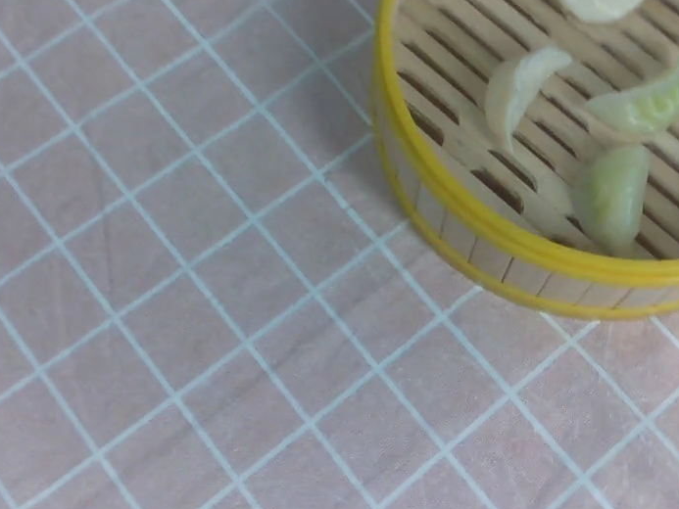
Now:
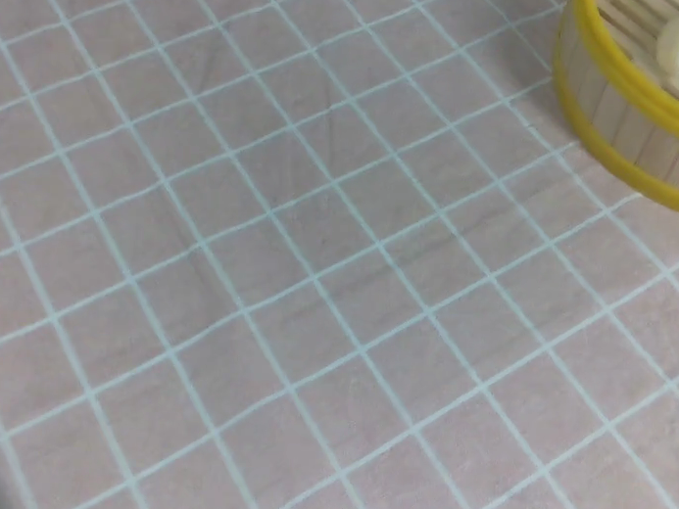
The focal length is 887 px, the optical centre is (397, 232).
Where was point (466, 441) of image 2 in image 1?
out of view
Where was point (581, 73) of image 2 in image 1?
[396, 156]
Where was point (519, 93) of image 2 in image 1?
[335, 161]
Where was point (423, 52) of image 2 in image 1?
[216, 113]
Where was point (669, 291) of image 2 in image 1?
[515, 416]
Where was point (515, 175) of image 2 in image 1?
[334, 280]
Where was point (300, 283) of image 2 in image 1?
[82, 463]
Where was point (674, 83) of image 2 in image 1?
[507, 149]
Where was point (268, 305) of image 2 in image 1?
[46, 499]
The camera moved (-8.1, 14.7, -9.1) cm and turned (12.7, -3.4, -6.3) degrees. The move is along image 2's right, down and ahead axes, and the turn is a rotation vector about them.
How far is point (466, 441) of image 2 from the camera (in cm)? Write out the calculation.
Match in image 1: out of view, so can't triangulate
Depth ≈ 41.8 cm
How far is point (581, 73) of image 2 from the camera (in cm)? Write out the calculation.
Match in image 1: (396, 156)
Lens distortion: small
Corrected for the turn = (396, 156) rotated by (-12.7, 3.4, 6.3) degrees = (446, 357)
Shift in y = 357 − 73 = 284 px
Pixels from centre = 357 − 232 = 125 px
Depth = (focal length × move down − pixels from centre × move ahead) / shift = (887 × 14.7 − 125 × (-9.1)) / 284 = (13038.9 − (-1137.5)) / 284 = 14176.4 / 284 = 49.9 cm
